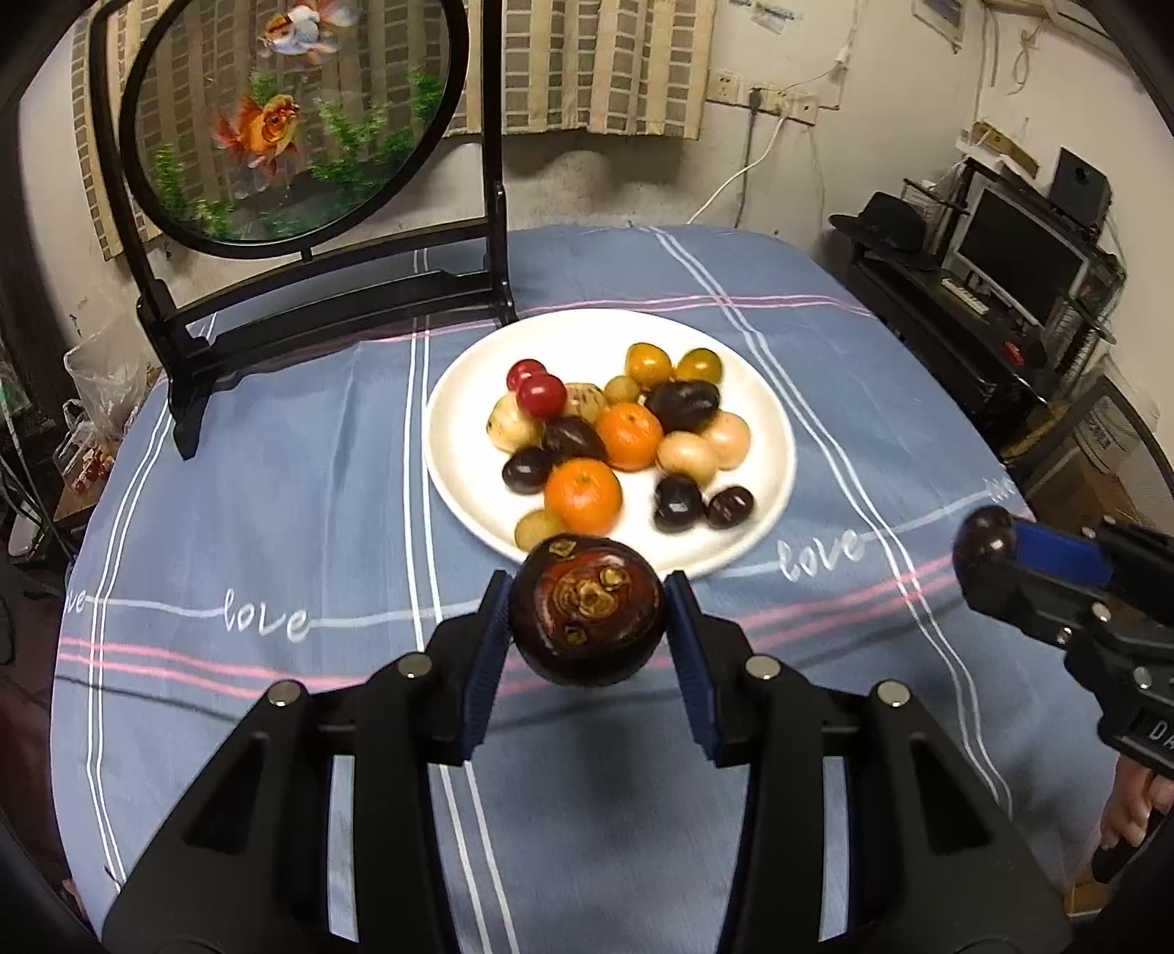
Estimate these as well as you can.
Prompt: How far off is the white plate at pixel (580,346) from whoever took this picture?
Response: Estimated at 14.7 inches.

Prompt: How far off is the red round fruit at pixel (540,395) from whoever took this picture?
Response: Estimated at 10.6 inches.

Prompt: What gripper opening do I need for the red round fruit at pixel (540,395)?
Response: I'd estimate 1.1 inches.

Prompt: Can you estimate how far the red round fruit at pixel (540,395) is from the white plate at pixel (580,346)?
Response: Straight line: 4.8 inches.

